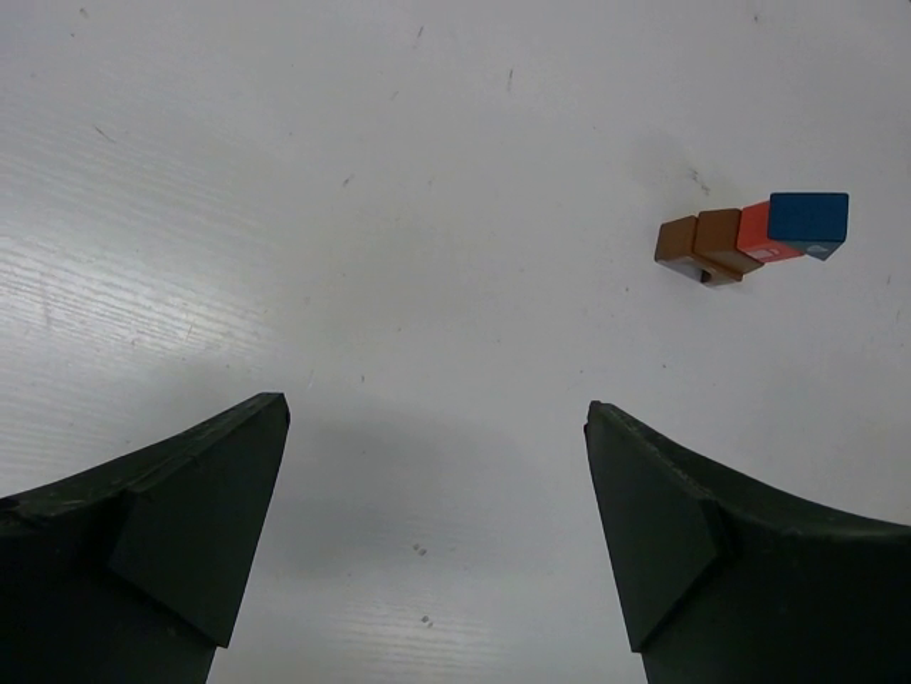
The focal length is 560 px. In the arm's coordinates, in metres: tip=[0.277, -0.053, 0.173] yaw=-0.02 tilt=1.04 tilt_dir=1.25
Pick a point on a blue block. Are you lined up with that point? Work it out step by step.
Blue block: at (807, 221)
Going straight down, the gripper lands at: (306, 400)
Offset right in the image ≈ 0.264 m
Offset up in the image ≈ 0.107 m
Image right, in the arm's axes = (cos(yaw), sin(yaw)) = (cos(-0.02), sin(-0.02)) = (1.000, -0.020)
Image up, in the arm's axes = (-sin(yaw), cos(yaw)) = (0.020, 1.000)
Move = offset right × image right + offset up × image up = 0.264 × (1.000, -0.020) + 0.107 × (0.020, 1.000) = (0.266, 0.102) m
Goal = tip + move = (0.277, -0.053) + (0.266, 0.102) = (0.543, 0.049) m
Distance to move = √(0.266² + 0.102²) = 0.285 m
Lined up (within 0.02 m)? 0.285 ≥ 0.02, so no
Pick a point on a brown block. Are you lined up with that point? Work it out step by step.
Brown block: at (719, 227)
Going straight down, the gripper lands at: (306, 400)
Offset right in the image ≈ 0.258 m
Offset up in the image ≈ 0.117 m
Image right, in the arm's axes = (cos(yaw), sin(yaw)) = (cos(-0.02), sin(-0.02)) = (1.000, -0.020)
Image up, in the arm's axes = (-sin(yaw), cos(yaw)) = (0.020, 1.000)
Move = offset right × image right + offset up × image up = 0.258 × (1.000, -0.020) + 0.117 × (0.020, 1.000) = (0.260, 0.112) m
Goal = tip + move = (0.277, -0.053) + (0.260, 0.112) = (0.537, 0.059) m
Distance to move = √(0.260² + 0.112²) = 0.283 m
Lined up (within 0.02 m)? 0.283 ≥ 0.02, so no
